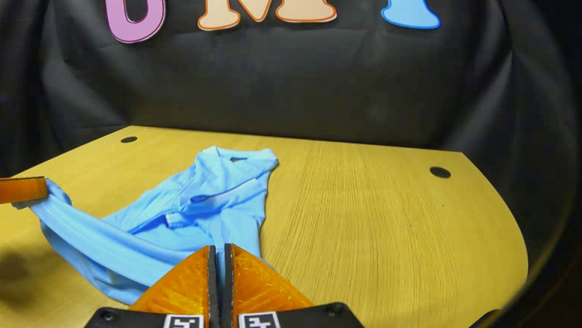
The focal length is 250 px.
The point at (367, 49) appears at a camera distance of 50.7 centimetres.
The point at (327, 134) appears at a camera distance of 64.0 centimetres.
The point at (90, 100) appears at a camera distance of 61.6 centimetres.
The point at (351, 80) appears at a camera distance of 55.4 centimetres.
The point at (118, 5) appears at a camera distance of 43.1 centimetres.
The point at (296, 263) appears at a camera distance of 26.6 centimetres.
